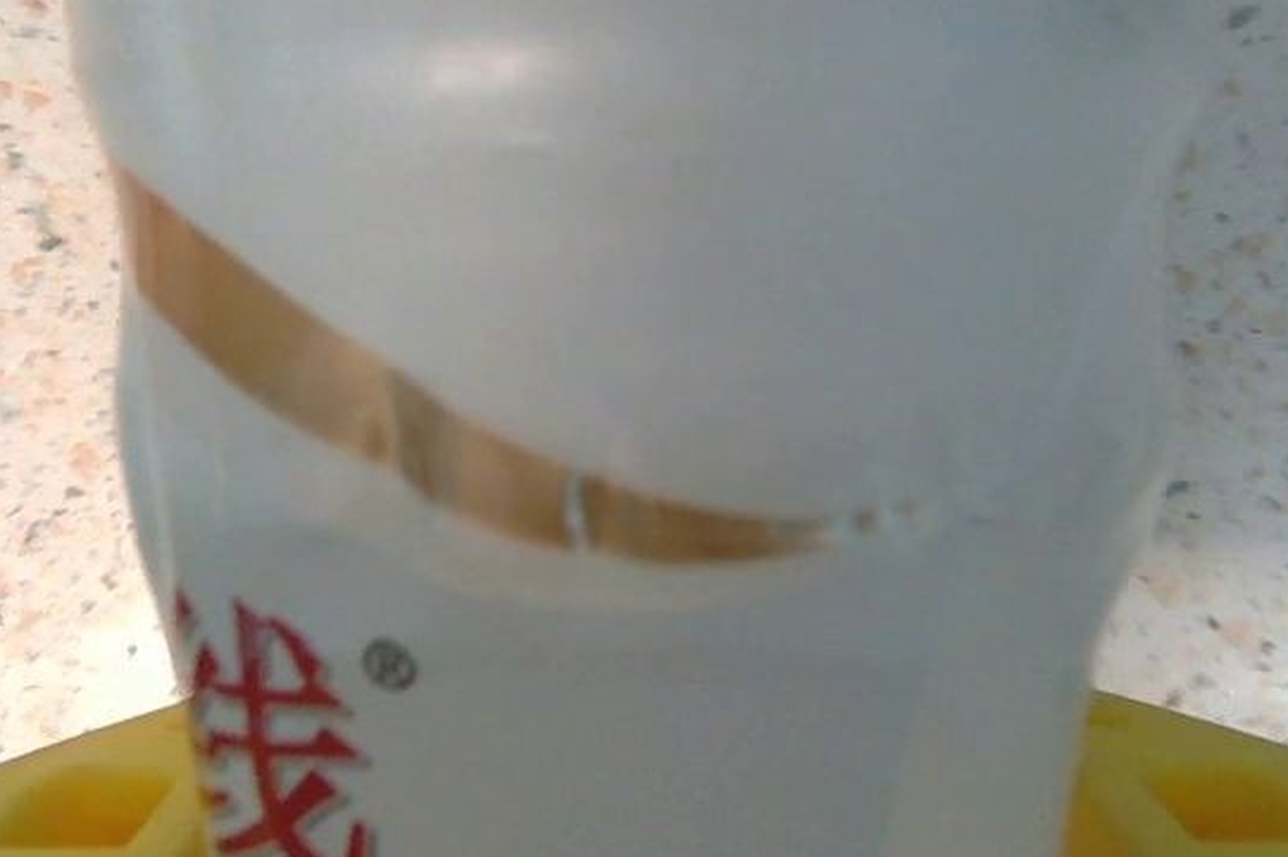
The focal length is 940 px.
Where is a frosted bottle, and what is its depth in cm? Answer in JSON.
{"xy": [634, 343], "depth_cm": 11.6}
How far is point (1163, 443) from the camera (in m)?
0.120
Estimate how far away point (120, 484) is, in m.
0.133
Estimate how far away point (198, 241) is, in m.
0.118
